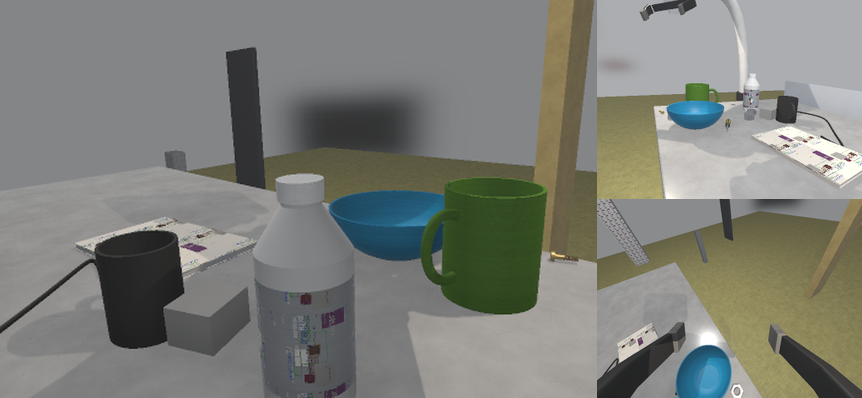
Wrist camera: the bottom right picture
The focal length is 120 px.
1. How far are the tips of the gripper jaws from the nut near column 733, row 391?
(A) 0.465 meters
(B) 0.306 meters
B
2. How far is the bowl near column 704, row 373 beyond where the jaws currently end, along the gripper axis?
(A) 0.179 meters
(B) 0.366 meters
A
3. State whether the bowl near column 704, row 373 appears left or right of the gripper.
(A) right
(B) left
B
